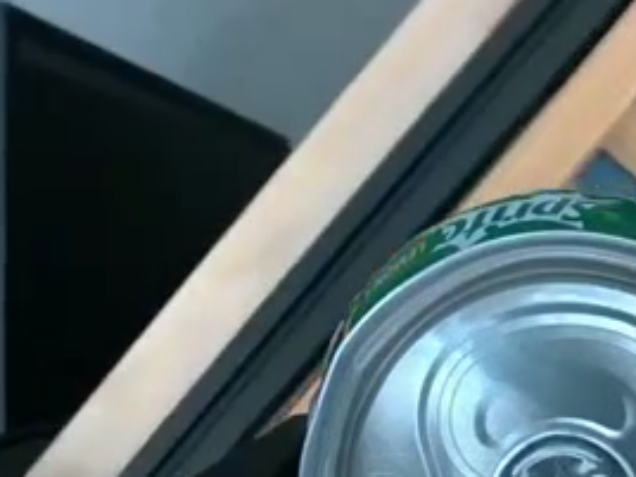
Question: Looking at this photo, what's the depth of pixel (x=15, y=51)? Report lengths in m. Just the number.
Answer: 0.577

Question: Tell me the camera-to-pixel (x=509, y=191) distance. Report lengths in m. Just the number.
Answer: 0.193

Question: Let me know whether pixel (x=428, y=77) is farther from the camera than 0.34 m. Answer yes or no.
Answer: no

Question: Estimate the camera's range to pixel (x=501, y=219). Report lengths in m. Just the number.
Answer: 0.079

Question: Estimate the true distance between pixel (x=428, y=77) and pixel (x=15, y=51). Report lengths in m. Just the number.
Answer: 0.436

